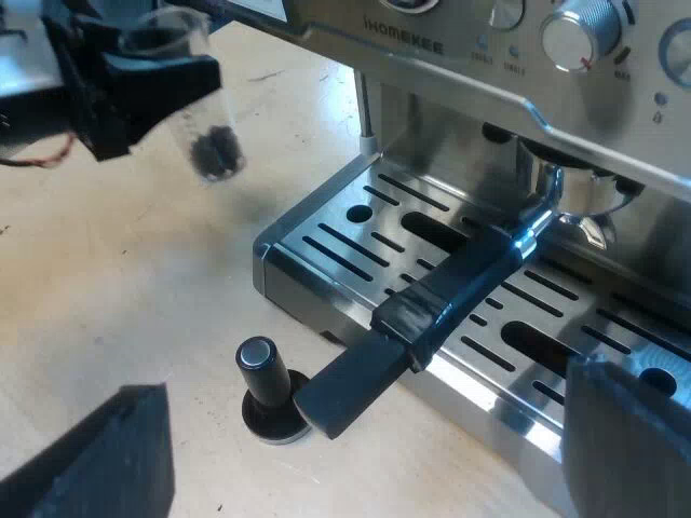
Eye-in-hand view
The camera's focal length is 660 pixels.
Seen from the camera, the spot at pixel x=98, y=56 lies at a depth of 38.2 centimeters.
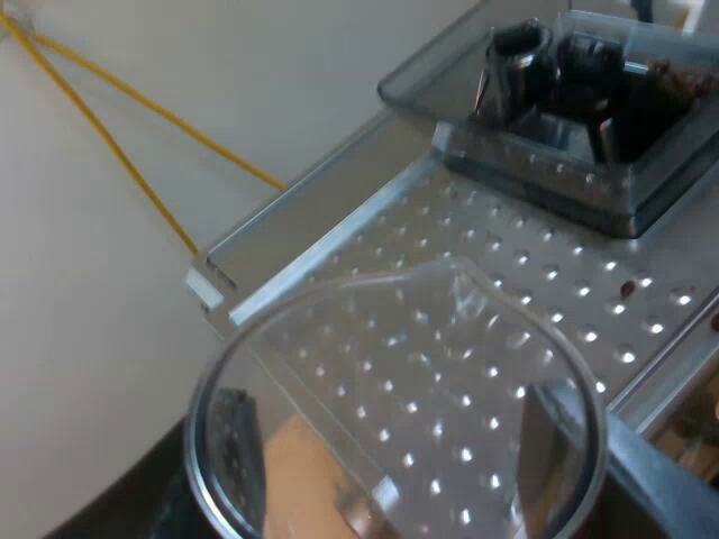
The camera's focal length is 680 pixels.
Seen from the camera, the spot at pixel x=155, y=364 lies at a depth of 108.4 centimeters.
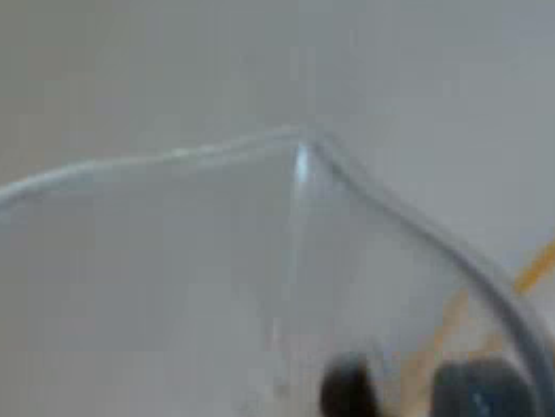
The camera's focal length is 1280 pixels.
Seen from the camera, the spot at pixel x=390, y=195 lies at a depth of 82.9 centimeters.
